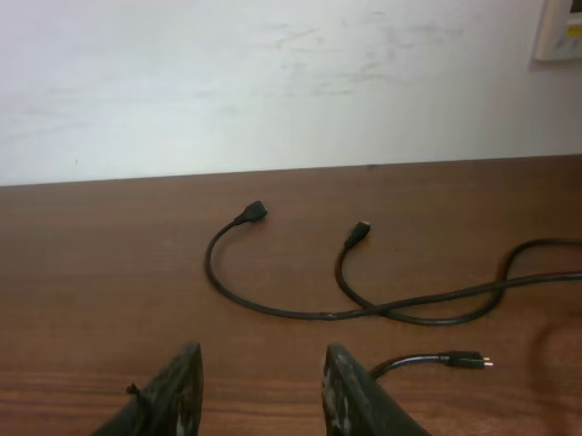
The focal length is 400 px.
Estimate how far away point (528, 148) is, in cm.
59.2
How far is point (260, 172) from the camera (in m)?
0.621
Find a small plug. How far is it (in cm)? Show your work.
Location: (458, 359)
Opposite edges: (441, 360), (490, 360)
Size in pixels = 490 − 441 = 49 px
Physical size ≈ 3.5 cm
Distance = focal length × physical size ÷ size in pixels = 400 × 3.5 ÷ 49 = 28.6 cm
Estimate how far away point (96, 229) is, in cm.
50.6
